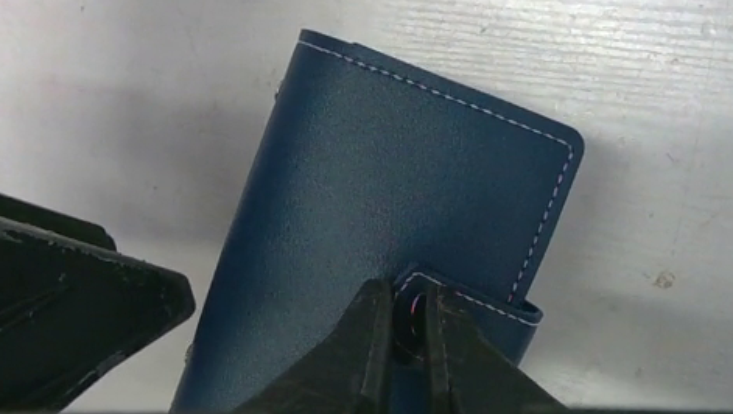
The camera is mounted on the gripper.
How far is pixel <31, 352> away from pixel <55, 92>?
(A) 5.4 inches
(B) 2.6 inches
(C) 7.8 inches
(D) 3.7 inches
A
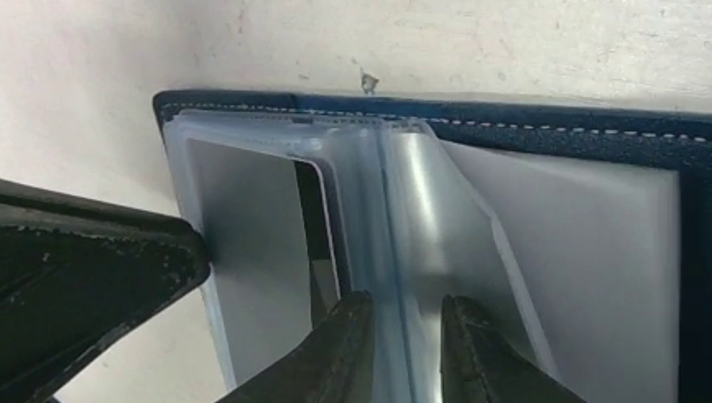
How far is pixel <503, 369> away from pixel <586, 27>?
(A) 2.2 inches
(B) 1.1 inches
A
